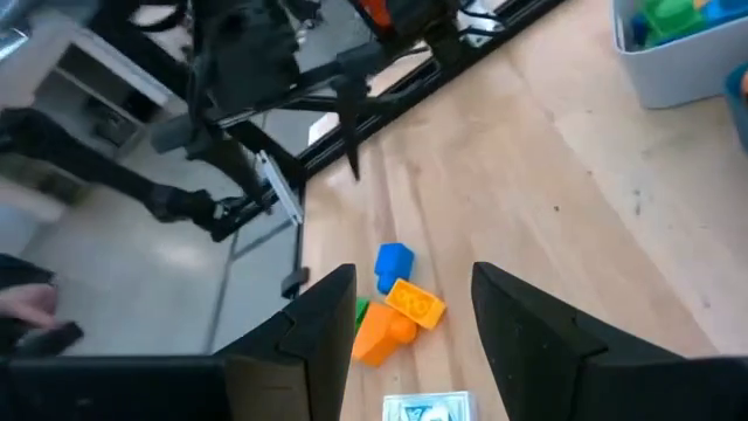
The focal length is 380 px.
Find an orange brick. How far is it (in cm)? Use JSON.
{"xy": [416, 303], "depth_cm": 40.5}
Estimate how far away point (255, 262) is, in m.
2.39
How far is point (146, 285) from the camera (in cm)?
338.5
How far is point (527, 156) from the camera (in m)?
0.44
